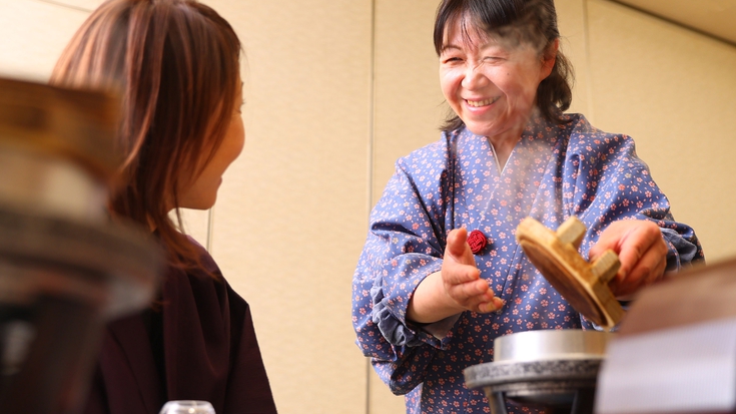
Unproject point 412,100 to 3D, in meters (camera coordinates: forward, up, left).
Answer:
(3.24, 0.44, -0.18)

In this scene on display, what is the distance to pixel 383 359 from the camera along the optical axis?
1.40m

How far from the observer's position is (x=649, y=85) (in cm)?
397

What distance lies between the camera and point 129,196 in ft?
3.55

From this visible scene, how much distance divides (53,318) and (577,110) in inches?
137

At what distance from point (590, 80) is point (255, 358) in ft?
9.48

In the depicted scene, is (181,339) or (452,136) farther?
(452,136)

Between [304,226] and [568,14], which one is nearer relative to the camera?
[304,226]

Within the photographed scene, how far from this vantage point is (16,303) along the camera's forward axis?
366 mm

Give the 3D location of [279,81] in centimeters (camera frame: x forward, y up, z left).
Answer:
(291, 46, 32)

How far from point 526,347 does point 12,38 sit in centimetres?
218

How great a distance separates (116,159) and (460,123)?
51.7 inches

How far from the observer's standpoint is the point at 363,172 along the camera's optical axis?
10.00ft

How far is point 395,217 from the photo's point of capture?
1467mm

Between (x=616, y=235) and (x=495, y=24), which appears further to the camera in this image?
(x=495, y=24)

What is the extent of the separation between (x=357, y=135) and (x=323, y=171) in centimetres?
23

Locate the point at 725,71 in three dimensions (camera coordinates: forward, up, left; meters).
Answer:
(4.31, 0.74, -1.96)

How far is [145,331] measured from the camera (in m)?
1.11

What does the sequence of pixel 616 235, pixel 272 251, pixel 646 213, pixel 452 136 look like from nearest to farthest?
pixel 616 235
pixel 646 213
pixel 452 136
pixel 272 251

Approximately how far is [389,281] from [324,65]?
1.86 metres

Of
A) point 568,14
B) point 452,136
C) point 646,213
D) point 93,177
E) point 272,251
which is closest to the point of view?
point 93,177

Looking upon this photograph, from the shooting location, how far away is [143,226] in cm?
110

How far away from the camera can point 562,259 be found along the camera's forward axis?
0.80 meters
